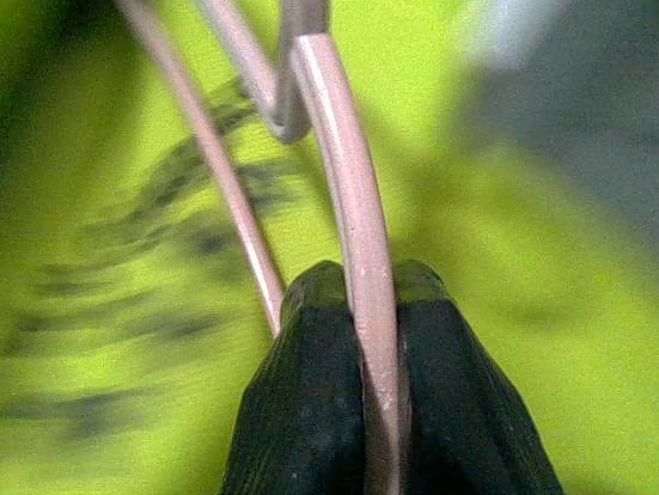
depth reading for the spot at pixel <352, 138> = 7.3 centimetres
d(the spot at pixel <278, 86>, the spot at pixel <352, 138>) = 2.3 centimetres
the spot at pixel <307, 385> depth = 6.2 centimetres
the spot at pixel <361, 208> z distance from camera = 7.2 centimetres
